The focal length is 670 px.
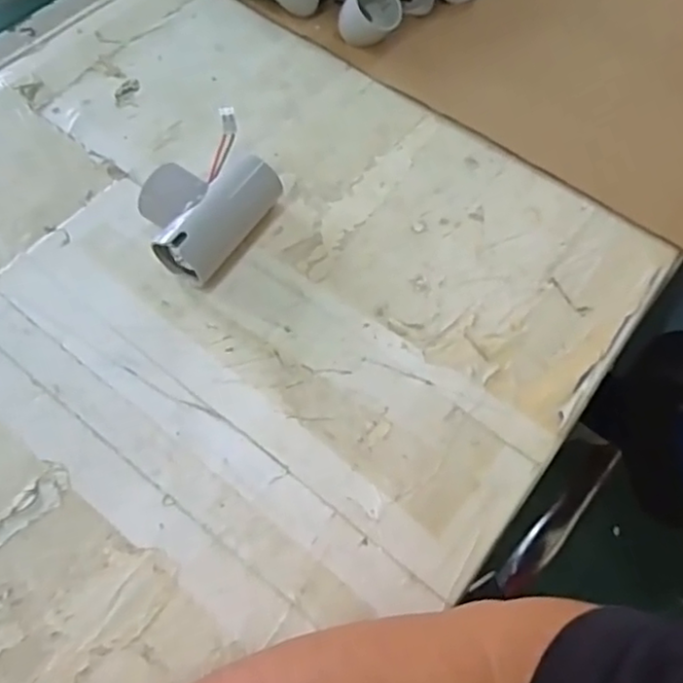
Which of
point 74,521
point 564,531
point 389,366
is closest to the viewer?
point 74,521

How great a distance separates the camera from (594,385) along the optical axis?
0.36 metres

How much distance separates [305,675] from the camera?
237 millimetres

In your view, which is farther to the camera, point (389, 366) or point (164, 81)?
point (164, 81)

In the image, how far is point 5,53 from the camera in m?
0.45

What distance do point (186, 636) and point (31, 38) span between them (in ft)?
1.29

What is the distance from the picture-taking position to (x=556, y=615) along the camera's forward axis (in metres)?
0.24

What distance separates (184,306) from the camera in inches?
14.55

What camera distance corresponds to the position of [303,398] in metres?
0.35

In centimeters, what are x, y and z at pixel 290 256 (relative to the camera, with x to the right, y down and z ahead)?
(-2.9, -4.9, 38.4)

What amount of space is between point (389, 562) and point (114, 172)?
0.27 meters

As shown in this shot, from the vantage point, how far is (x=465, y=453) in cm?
34.1

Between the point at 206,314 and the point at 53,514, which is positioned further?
the point at 206,314

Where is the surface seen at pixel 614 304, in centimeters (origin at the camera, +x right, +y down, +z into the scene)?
(15.6, -2.1, 37.6)

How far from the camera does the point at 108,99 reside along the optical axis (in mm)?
428

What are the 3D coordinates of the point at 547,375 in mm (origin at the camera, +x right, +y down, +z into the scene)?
(111, 18, 358)

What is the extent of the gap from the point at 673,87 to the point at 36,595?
471 millimetres

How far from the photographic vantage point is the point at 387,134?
424mm

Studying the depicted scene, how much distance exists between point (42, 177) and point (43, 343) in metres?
0.11

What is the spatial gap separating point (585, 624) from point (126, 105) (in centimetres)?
38.2

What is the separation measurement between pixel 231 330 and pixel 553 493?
73.8 centimetres

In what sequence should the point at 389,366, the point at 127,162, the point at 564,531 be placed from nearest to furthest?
the point at 389,366 < the point at 127,162 < the point at 564,531
